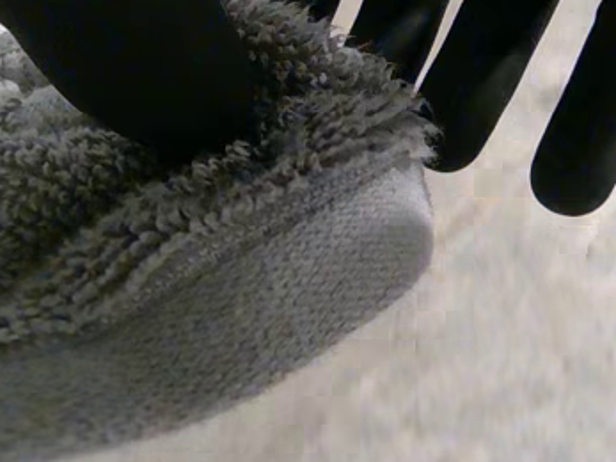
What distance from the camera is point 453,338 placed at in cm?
69.6

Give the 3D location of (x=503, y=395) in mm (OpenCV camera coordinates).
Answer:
(184, 154, 657)

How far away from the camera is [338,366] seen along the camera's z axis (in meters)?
0.692

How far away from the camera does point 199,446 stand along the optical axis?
66.2cm

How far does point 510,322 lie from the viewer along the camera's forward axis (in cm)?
69.9

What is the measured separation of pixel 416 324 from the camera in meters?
0.707

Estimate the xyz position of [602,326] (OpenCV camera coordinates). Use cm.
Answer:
(29.5, 9.5, 68.6)

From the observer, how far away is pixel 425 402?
0.661m

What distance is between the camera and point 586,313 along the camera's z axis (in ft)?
2.282

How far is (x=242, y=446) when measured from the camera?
658 mm

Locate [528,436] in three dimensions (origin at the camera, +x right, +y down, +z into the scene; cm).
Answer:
(20.0, 18.6, 63.3)

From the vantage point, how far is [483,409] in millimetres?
652
